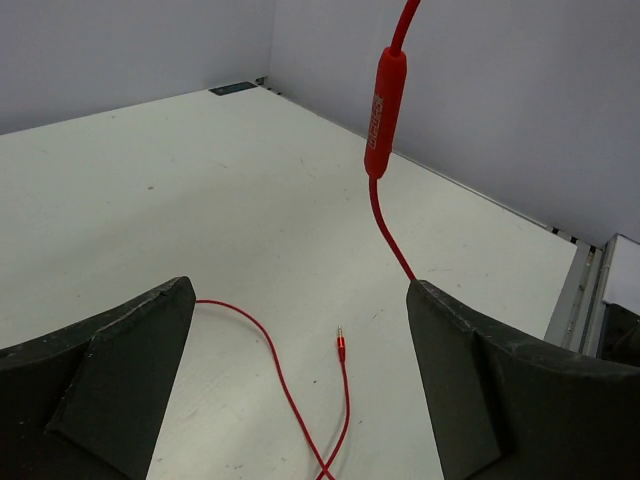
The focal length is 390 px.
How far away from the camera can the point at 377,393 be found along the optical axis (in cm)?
35.1

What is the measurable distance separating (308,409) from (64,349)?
10.98 inches

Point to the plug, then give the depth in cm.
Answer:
[340,346], 37.7 cm

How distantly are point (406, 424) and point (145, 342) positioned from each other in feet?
0.94

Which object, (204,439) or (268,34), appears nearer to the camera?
(204,439)

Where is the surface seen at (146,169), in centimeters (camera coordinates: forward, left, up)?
(53.8, 22.9, 10.2)

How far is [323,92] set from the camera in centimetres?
82.4

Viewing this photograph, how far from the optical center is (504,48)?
1.958 feet

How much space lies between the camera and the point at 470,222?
0.59m

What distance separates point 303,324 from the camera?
0.39 metres

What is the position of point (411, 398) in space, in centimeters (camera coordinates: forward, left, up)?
(35.4, -9.0, -14.0)

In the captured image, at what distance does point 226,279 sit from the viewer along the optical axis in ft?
1.37

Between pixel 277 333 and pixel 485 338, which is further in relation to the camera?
pixel 277 333

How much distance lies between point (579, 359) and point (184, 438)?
0.29 metres

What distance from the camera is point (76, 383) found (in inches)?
3.12

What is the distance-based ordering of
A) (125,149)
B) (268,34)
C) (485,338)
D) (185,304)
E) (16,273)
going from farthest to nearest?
(268,34), (125,149), (16,273), (185,304), (485,338)

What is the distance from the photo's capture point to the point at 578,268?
1.821 ft

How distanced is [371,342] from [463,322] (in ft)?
1.00
